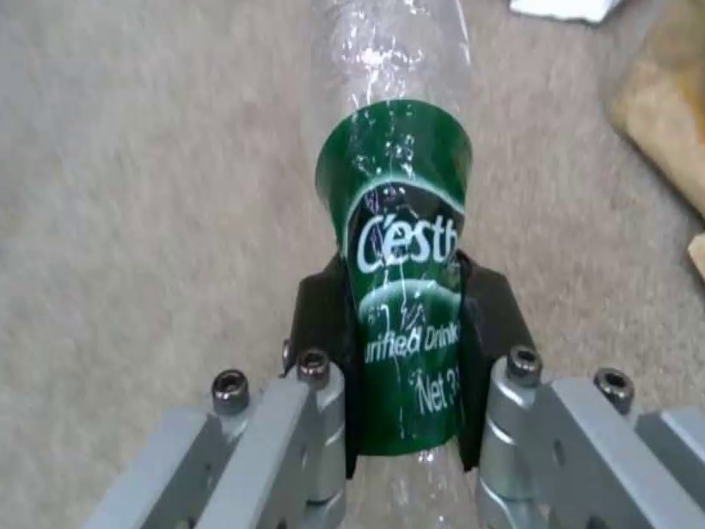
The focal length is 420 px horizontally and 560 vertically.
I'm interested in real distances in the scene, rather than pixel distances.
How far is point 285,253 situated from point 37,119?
201 millimetres

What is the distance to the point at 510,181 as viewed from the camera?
26.0 centimetres

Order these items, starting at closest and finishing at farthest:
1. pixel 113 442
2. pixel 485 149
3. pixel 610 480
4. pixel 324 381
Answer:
pixel 610 480 < pixel 324 381 < pixel 113 442 < pixel 485 149

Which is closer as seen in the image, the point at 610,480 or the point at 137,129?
the point at 610,480

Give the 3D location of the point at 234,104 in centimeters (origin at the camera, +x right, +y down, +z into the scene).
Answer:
(-8.2, -8.3, 29.2)

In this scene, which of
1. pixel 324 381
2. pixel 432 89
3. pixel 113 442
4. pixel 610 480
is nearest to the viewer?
pixel 610 480

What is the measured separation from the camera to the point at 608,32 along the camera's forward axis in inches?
12.06

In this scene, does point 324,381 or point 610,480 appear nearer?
point 610,480

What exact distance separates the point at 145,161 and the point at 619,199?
30.0 centimetres

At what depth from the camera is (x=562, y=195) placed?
0.834 ft

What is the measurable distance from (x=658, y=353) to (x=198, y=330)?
0.801ft

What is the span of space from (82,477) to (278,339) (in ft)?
0.35

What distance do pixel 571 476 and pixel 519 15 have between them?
31.4cm

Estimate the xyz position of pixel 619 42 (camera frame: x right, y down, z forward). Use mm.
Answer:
(194, -121, 302)

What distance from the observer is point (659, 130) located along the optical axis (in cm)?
25.5

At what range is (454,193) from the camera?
0.365 ft

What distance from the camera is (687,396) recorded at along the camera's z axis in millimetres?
205

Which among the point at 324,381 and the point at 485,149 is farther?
the point at 485,149

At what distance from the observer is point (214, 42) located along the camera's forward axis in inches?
12.52

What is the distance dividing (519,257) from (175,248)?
0.20m

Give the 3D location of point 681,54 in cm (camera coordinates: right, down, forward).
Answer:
(19.4, -9.3, 24.6)

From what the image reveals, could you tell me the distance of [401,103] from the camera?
0.11m

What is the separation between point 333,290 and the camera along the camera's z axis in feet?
0.37
